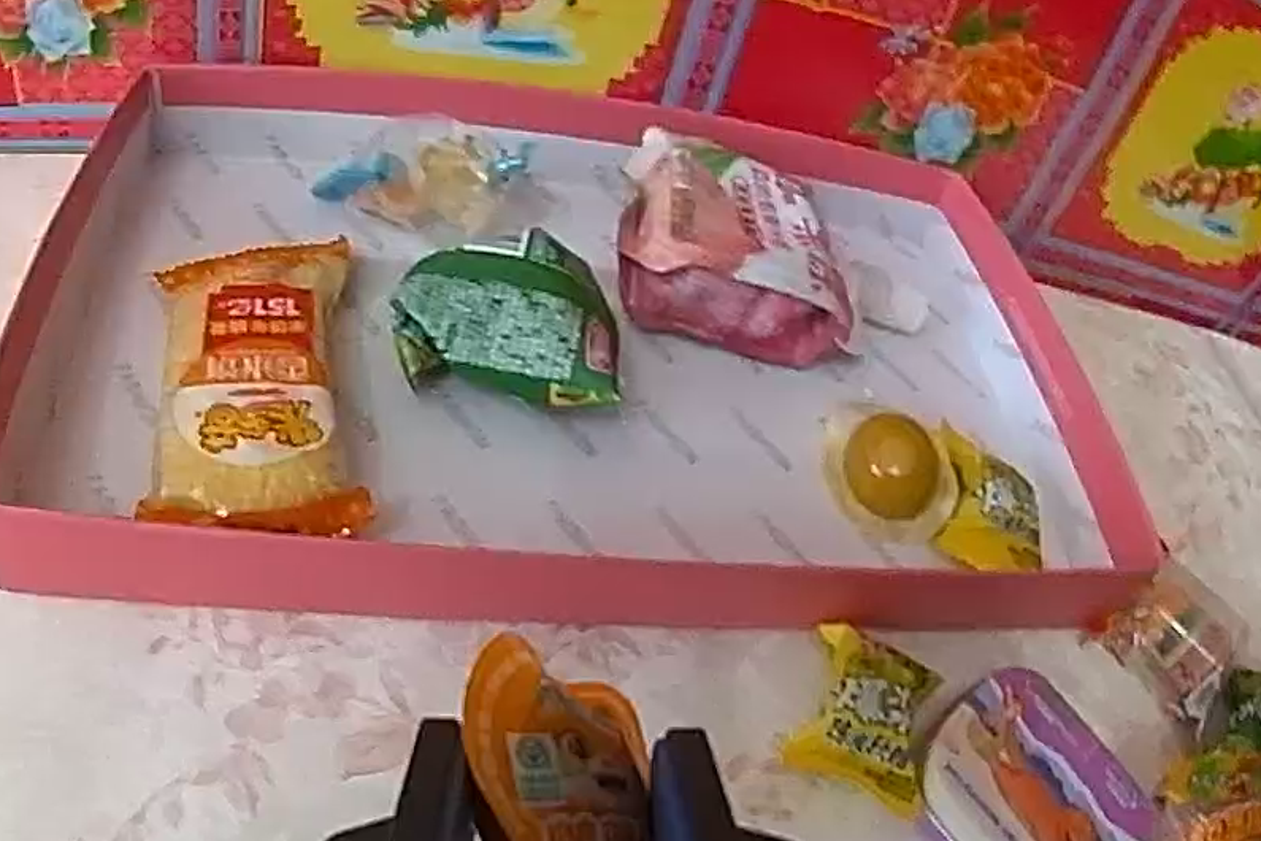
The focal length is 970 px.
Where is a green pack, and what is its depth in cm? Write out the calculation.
Pixel: (516, 318)
Edges: (394, 326), (612, 315)
Size in the image = sqrt((612 - 394)^2 + (326 - 315)^2) = 218 px
Physical size ≈ 5.2 cm
Distance = focal length * physical size / size in the image = 970 * 5.2 / 218 = 23.1 cm
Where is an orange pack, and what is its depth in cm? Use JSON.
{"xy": [252, 454], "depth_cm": 19.2}
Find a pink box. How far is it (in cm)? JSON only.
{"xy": [684, 503], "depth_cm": 23.7}
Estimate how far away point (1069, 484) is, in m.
0.255
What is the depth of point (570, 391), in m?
0.224
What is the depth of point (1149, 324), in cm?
34.9
